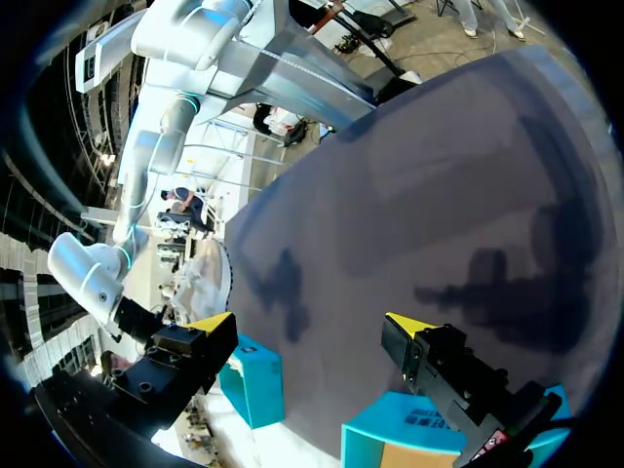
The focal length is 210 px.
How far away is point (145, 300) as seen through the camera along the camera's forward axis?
5138mm

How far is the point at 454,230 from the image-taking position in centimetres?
28.0

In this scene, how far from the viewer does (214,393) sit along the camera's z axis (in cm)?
110.7

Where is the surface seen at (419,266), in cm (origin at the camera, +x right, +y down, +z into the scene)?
(19.2, 4.9, 32.4)

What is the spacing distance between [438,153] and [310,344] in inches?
21.50

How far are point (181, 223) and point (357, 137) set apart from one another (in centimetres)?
424.7

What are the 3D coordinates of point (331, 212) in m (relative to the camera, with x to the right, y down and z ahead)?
(0.055, -0.066, 0.513)

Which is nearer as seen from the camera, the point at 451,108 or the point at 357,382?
the point at 451,108

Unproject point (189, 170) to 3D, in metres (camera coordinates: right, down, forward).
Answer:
(-2.342, -1.331, 3.364)

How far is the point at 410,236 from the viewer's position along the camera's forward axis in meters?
0.345

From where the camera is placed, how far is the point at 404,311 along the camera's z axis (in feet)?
1.090

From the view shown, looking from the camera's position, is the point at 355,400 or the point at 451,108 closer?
the point at 451,108

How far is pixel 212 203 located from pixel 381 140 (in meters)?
4.607

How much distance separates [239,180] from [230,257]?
7.807ft

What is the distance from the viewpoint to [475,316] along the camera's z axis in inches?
9.01

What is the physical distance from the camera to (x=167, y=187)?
317.0 centimetres

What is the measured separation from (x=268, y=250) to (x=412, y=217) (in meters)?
0.530

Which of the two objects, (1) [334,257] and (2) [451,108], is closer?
(2) [451,108]

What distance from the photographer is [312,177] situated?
1.954 feet

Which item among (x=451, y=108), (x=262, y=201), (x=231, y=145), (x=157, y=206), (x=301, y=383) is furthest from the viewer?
(x=157, y=206)

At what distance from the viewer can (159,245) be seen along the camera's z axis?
197.51 inches

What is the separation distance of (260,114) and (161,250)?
511.0cm

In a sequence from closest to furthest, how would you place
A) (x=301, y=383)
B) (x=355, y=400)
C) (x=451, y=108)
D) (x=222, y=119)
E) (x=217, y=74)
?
(x=451, y=108) → (x=355, y=400) → (x=217, y=74) → (x=301, y=383) → (x=222, y=119)
